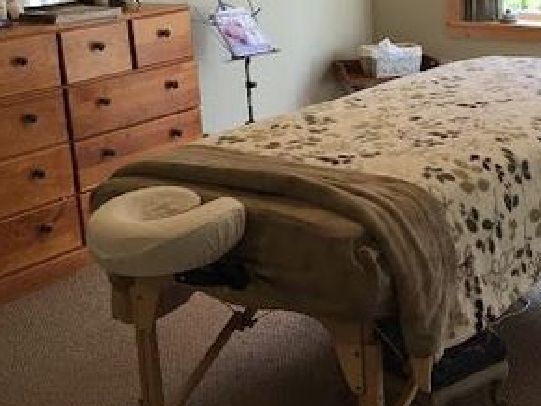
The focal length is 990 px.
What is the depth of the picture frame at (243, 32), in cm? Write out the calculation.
Opposite edges: (225, 6), (257, 56)
Actual size ~ 27.1 cm
Apparent size = sqrt((257 - 225)**2 + (56 - 6)**2) = 59 px
Distance = focal length * actual size / apparent size = 990 * 27.1 / 59 = 454.7 cm
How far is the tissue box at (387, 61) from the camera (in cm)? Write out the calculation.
Opposite edges: (361, 64), (422, 52)
Actual size ~ 32.4 cm
Apparent size = sqrt((422 - 361)**2 + (64 - 52)**2) = 62 px
Distance = focal length * actual size / apparent size = 990 * 32.4 / 62 = 517.4 cm
